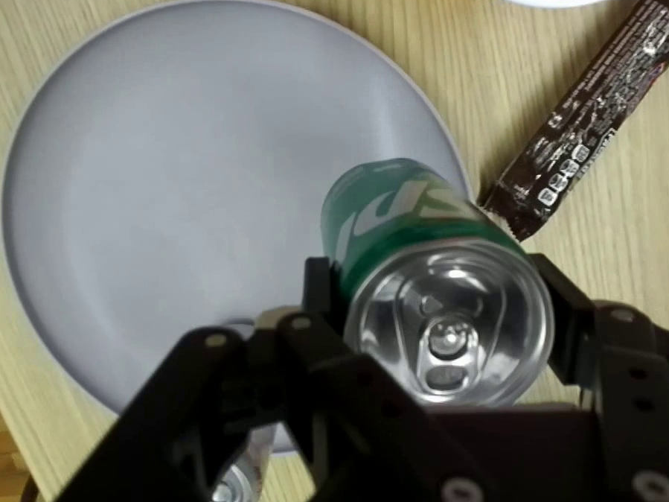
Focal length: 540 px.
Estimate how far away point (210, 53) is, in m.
0.28
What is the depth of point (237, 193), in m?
0.30
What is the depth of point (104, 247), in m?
0.32
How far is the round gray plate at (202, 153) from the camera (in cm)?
30.5
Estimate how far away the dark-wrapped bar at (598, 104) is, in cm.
27.0
